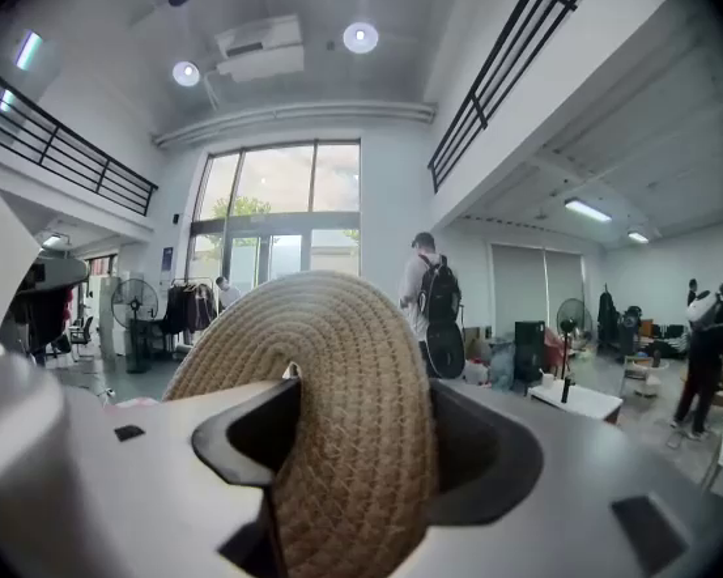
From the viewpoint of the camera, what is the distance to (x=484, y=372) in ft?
6.731

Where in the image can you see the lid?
[328, 347]

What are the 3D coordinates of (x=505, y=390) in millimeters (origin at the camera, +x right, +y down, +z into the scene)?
(2178, 1548, 2403)

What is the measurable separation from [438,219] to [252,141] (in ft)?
13.194

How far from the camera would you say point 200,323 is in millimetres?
2688

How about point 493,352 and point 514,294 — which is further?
point 514,294

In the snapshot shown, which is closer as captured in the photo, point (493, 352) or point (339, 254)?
point (493, 352)

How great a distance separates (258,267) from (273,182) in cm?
171.2

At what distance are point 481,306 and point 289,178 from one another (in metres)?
4.272

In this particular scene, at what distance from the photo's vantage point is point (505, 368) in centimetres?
245.3

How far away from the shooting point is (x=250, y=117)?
2.762 metres

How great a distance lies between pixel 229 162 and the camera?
3.376m

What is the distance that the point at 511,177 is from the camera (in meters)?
1.780

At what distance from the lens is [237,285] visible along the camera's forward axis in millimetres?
3319

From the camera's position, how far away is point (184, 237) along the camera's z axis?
306.3 cm

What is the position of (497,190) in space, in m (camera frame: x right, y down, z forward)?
(1.783, -1.290, 2.107)

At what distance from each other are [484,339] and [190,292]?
4864 mm

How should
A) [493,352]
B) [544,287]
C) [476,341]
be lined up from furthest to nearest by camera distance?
[544,287] > [476,341] > [493,352]
